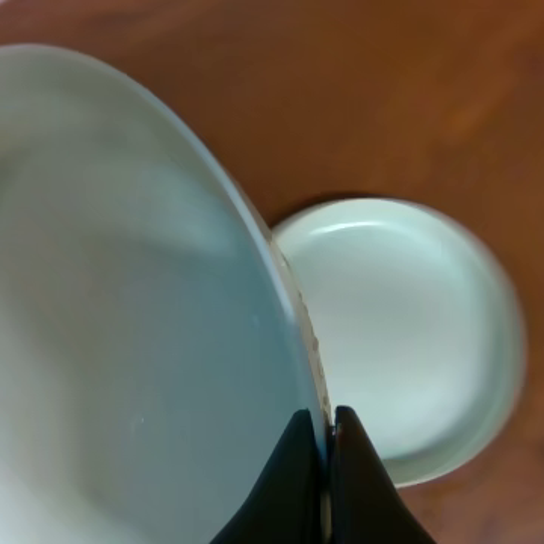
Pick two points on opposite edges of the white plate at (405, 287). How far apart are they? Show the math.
True size ≈ 18.4 cm
Edge pixels: (372, 200), (462, 463)
Apparent size = sqrt((462 - 372)^2 + (463 - 200)^2) = 278 px
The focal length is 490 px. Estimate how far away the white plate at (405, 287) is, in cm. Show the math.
Depth = focal length * true size / apparent size = 490 * 18.4 / 278 = 32.4 cm
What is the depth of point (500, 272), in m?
0.347
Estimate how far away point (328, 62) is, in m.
0.390
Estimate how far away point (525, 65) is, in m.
0.400
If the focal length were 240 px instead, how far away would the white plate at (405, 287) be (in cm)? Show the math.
Depth = focal length * true size / apparent size = 240 * 18.4 / 278 = 15.9 cm
